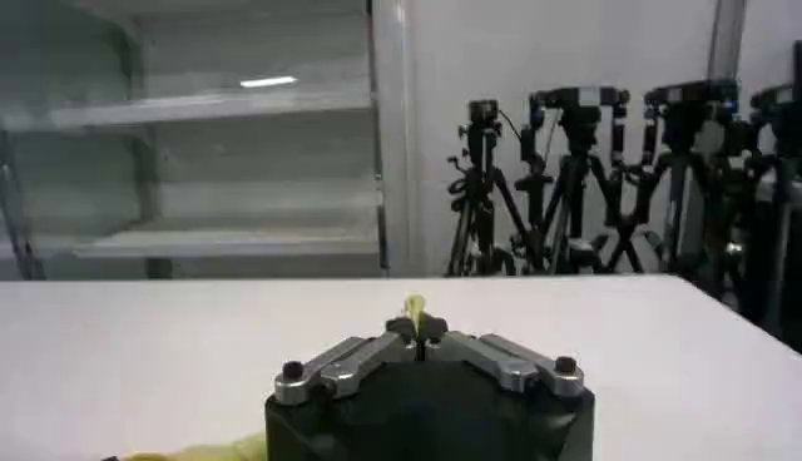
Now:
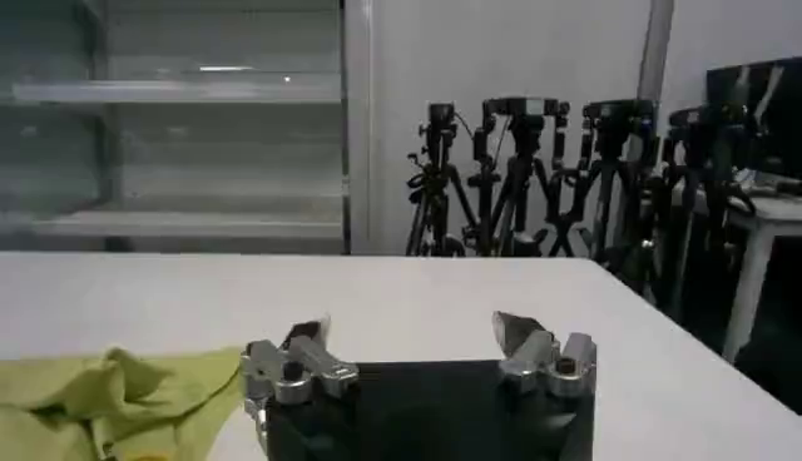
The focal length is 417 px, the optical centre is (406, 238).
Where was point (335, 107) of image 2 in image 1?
[365, 113]
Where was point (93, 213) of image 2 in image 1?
[132, 234]
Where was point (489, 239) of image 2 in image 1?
[540, 248]
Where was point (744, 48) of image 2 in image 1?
out of view
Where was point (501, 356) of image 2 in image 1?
hidden
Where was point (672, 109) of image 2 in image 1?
[756, 89]
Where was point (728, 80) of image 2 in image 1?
out of view
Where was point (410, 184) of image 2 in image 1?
[451, 191]
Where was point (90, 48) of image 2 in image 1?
[128, 69]
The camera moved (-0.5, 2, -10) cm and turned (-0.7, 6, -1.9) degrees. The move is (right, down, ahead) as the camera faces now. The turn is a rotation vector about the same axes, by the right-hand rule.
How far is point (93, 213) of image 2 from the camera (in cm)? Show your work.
In image 1: (132, 234)
Lens distortion: small
With the camera's turn undone = (132, 234) rotated by (0.7, -6, 1.9) degrees = (65, 218)
Disparity in x = 65 - 93 = -28 px
Pixels from centre = 65 - 406 = -341 px
Depth = (focal length * move right - pixels from centre * move ahead) / disparity = (417 * (-0.5) - (-341) * (-10)) / (-28) = (-208.5 - 3410) / (-28) = -3618.5 / (-28) = 129.2 cm
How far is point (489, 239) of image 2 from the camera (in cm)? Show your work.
In image 1: (540, 248)
Lens distortion: small
With the camera's turn undone = (540, 248) rotated by (0.7, -6, 1.9) degrees = (493, 246)
Disparity in y = 246 - 239 = 7 px, too small to triangulate
Estimated depth ~ 128.3 cm
